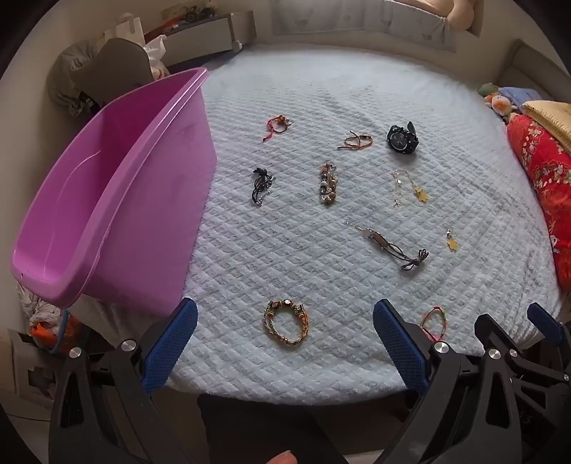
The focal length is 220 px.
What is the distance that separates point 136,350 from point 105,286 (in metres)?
0.10

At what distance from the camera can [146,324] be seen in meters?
0.25

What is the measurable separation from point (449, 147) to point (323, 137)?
331 mm

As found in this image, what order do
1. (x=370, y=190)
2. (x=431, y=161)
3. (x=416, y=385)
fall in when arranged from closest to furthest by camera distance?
(x=416, y=385) → (x=370, y=190) → (x=431, y=161)

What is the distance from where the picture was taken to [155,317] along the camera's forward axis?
25.1cm

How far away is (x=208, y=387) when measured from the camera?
0.668 feet

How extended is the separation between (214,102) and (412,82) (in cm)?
75.5

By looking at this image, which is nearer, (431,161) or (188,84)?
(188,84)

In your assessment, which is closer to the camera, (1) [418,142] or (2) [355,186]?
(2) [355,186]

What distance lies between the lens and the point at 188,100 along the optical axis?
216 millimetres

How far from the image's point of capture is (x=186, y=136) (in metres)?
0.24

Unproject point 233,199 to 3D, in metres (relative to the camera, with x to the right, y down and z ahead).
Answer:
(-0.083, -0.062, 0.338)

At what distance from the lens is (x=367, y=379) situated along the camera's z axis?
20.6 cm

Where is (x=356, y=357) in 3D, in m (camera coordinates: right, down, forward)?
(0.084, 0.141, 0.223)

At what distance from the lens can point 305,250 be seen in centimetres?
29.0

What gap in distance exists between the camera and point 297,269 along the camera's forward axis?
278 mm

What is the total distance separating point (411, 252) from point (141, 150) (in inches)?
13.47
